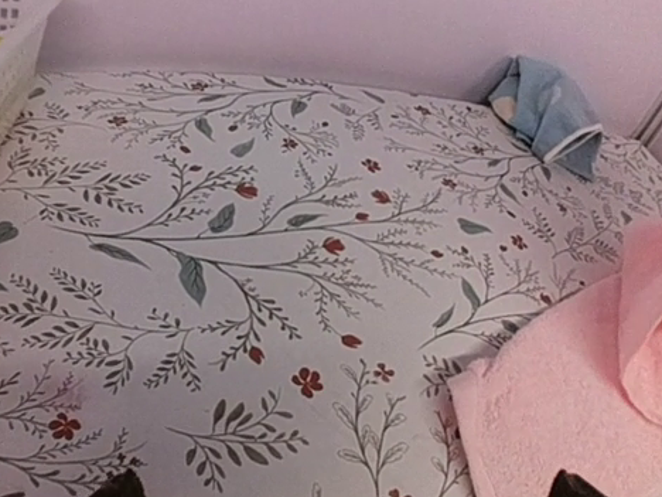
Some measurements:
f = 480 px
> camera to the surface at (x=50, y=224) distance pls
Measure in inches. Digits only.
10.6
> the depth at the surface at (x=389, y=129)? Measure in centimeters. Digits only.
45.4
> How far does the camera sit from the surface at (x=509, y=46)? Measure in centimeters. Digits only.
54.2
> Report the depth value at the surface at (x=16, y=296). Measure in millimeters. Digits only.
230
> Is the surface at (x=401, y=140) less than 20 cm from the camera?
No.
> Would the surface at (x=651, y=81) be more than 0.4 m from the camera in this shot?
Yes.
